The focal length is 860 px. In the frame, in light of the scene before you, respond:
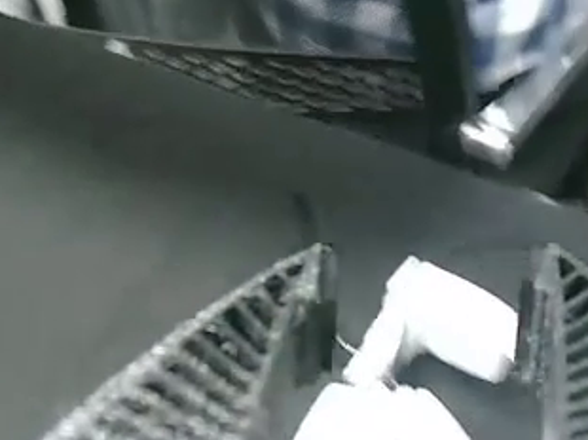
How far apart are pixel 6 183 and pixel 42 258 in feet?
0.173

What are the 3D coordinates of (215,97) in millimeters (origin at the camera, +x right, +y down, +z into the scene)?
(-41, -64, 451)

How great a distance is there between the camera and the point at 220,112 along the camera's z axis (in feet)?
1.459

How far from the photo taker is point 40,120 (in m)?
0.457

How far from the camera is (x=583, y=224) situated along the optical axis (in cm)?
37.8

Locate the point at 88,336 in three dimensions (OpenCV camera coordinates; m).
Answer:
(-0.084, 0.047, 0.379)

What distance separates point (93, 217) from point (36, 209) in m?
0.029

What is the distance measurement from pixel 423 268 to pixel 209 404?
0.252 m

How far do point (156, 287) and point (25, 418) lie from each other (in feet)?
0.229

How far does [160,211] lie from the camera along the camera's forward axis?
41.3 cm

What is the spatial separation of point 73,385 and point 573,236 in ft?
0.716

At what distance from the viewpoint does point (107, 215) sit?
0.415 m

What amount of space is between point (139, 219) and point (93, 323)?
0.176ft

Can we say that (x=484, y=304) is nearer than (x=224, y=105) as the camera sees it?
Yes

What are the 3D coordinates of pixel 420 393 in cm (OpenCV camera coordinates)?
(4.5, 6.2, 31.3)

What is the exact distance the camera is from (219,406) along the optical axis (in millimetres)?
95

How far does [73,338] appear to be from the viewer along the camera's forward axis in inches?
14.95

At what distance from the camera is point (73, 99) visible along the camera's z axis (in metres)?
0.464

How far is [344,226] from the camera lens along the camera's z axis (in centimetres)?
39.3
